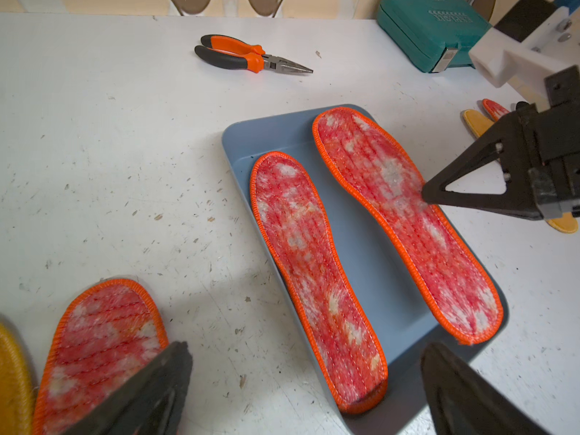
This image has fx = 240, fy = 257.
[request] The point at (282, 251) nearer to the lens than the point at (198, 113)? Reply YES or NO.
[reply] YES
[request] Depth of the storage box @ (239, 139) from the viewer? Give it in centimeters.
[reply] Around 25.8 cm
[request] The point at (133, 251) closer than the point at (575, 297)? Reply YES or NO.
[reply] YES
